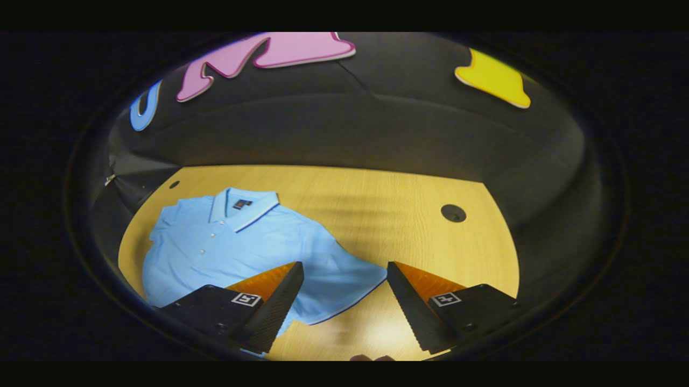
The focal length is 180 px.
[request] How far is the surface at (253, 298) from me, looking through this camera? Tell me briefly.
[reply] About 6.8 cm.
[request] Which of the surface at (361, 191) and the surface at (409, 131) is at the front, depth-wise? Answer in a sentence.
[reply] It's the surface at (409, 131).
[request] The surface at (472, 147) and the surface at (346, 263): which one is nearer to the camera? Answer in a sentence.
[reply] It's the surface at (346, 263).
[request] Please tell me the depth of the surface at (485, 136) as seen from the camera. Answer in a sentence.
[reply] I'd estimate 25.7 cm.
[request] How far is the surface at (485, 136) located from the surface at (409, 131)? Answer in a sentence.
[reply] It's about 17.8 cm.
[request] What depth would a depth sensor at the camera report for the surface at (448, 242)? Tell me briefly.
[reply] 25.8 cm or so.
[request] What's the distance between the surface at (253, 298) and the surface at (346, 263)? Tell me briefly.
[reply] Around 18.9 cm, point to point.
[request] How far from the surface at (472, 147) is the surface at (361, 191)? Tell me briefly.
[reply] approx 28.2 cm
